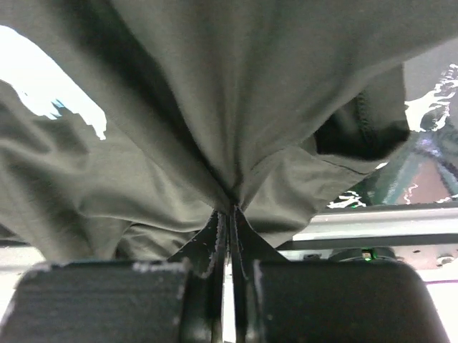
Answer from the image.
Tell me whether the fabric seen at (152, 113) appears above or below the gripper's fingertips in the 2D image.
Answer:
above
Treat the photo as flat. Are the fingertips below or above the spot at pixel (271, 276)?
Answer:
above
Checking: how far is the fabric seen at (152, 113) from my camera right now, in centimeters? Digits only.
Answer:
13.3
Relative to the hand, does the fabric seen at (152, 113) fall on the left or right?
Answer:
left
